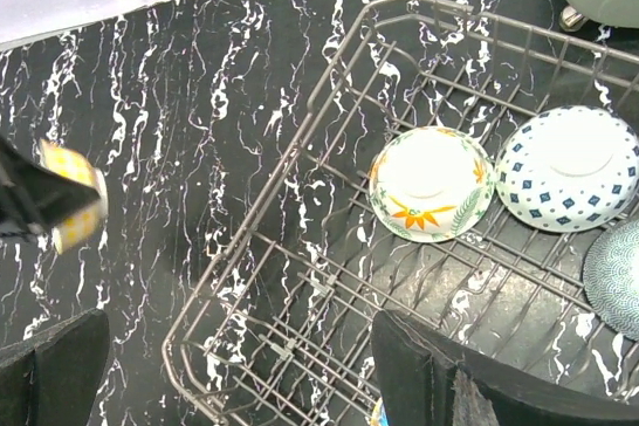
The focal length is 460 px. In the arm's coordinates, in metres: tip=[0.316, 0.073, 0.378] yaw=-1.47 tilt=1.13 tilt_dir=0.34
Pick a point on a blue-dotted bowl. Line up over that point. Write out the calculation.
Blue-dotted bowl: pixel (567, 167)
Spot straight below the gripper: (403, 343)
Error right in the image ≈ 0.149 m
Error up in the image ≈ 0.139 m
Image right, in the arm's axes = (cos(yaw), sin(yaw)) = (cos(-1.47), sin(-1.47)) = (0.101, -0.995)
Image up, in the arm's axes = (-sin(yaw), cos(yaw)) = (0.995, 0.101)
Move = error right · image right + error up · image up = 0.149 · (0.101, -0.995) + 0.139 · (0.995, 0.101) = (0.153, -0.134) m
New position = tip + move = (0.316, 0.073) + (0.153, -0.134) = (0.469, -0.061) m
Distance to move = √(0.153² + (-0.134)²) = 0.203 m
Lined up to begin with (within 0.02 m)? 0.203 ≥ 0.02, so no
